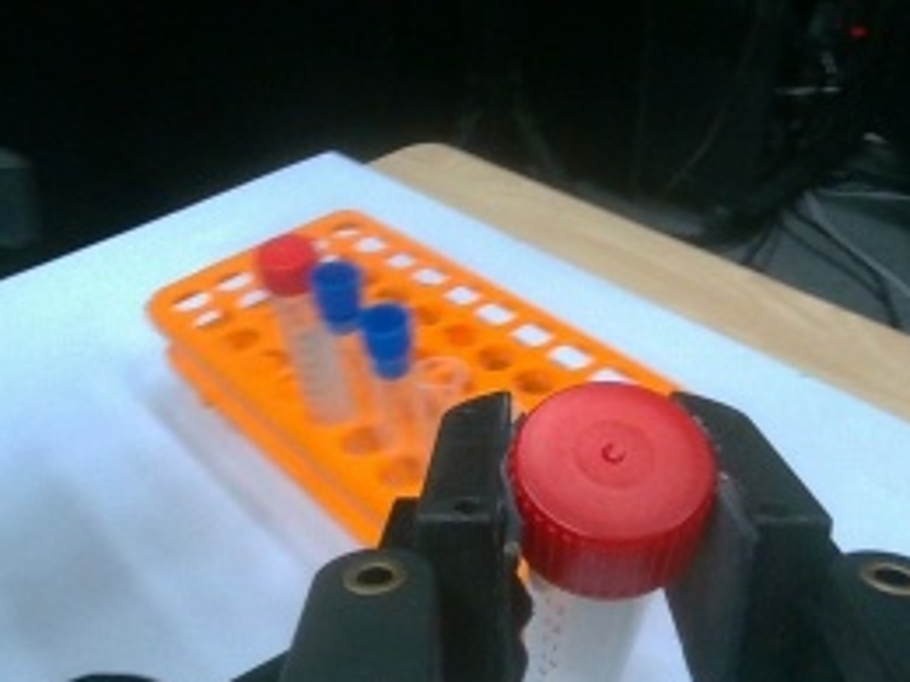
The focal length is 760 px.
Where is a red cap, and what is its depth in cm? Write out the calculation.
Pixel: (610, 459)
Opposite edges: (516, 489), (712, 489)
Size in the image = 712 - 516 = 196 px
True size ~ 1.9 cm
Distance from the camera = focal length * true size / size in the image = 760 * 1.9 / 196 = 7.4 cm
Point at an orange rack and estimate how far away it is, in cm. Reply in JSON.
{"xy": [526, 354], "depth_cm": 31.5}
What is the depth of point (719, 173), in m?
1.59
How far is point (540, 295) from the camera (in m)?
0.44
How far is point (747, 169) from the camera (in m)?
1.58
